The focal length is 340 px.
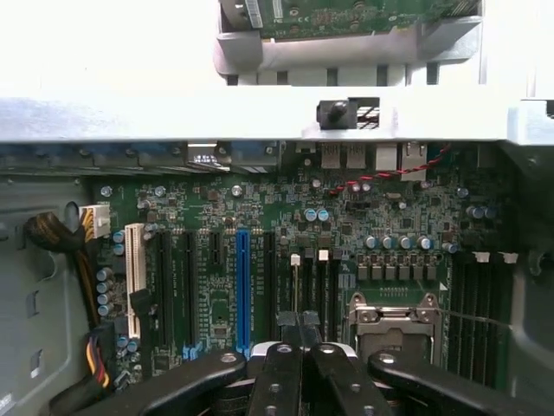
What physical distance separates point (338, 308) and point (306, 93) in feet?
0.646

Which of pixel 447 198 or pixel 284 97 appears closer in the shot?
pixel 284 97

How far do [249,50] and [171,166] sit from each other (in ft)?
0.433

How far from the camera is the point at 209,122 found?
0.350 feet

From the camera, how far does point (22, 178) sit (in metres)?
0.198

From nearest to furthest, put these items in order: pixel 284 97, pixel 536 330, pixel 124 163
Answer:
1. pixel 284 97
2. pixel 124 163
3. pixel 536 330

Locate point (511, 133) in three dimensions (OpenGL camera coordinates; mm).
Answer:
(78, 26, -112)

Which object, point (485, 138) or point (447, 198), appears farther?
point (447, 198)

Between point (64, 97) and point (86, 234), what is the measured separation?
0.149 metres

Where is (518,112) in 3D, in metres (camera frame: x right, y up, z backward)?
(0.085, 0.035, -0.119)

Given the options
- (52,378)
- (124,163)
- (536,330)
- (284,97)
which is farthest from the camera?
(536,330)

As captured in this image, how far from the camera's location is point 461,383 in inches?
3.38

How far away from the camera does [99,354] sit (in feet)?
0.789

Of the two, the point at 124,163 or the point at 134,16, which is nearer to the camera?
the point at 124,163

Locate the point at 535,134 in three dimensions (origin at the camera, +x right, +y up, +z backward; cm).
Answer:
(9.3, 2.8, -12.1)

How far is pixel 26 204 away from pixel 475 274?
0.311m

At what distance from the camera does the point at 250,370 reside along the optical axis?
0.324 feet

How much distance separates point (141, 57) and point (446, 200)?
26.1 cm

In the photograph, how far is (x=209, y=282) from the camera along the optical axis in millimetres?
265

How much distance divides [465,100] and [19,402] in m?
0.270

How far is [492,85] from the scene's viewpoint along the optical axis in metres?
0.105

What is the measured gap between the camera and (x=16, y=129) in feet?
0.351

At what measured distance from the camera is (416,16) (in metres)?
0.223
